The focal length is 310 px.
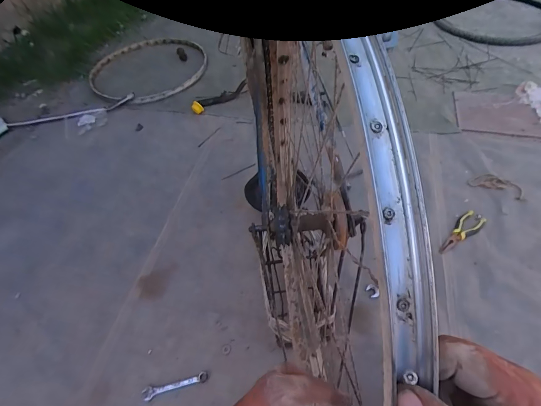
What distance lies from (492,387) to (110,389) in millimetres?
795

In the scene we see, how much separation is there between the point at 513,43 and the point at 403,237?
177.8 centimetres

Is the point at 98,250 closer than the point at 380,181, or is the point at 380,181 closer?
the point at 380,181

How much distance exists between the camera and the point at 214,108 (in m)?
1.210

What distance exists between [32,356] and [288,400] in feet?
2.771

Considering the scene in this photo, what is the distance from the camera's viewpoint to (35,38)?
1.341m

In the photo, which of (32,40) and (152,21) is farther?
(152,21)

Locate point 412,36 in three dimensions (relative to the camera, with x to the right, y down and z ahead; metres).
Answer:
(0.679, -0.793, 1.464)

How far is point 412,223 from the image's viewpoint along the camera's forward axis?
0.162 metres

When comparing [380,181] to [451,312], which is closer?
[380,181]

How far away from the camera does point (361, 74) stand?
0.607 feet

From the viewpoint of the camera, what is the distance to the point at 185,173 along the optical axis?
1023mm

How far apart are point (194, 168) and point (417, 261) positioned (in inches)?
37.59

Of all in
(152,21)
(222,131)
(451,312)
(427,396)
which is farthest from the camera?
(152,21)

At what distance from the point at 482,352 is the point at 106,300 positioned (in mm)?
846

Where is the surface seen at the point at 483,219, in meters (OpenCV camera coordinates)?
(0.616, 0.047, 0.886)

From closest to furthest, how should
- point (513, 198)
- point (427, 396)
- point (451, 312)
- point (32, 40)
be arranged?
point (427, 396), point (451, 312), point (513, 198), point (32, 40)

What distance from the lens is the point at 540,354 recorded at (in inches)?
26.45

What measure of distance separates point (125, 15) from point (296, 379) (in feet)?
6.082

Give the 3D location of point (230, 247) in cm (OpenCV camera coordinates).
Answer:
(-12.1, 13.2, 91.6)

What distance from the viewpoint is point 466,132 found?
107.9 centimetres

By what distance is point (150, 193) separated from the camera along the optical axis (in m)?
0.949

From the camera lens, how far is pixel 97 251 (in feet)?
2.817
